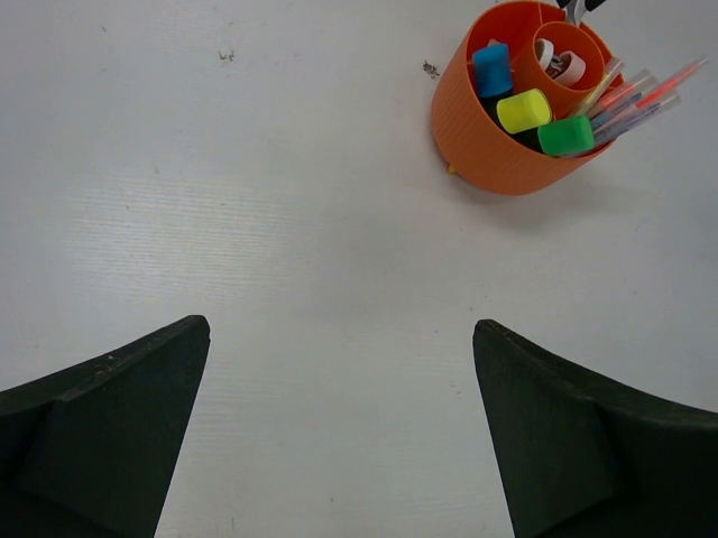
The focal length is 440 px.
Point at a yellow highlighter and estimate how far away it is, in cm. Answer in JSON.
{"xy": [524, 109], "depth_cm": 29.8}
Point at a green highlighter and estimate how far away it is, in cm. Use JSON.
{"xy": [565, 136], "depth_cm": 30.3}
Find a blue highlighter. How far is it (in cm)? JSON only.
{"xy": [490, 70], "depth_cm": 32.8}
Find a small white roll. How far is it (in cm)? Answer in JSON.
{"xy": [573, 72], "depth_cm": 33.1}
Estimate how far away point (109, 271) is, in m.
0.329
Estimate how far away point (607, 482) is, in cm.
7.1
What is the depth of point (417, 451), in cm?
34.8
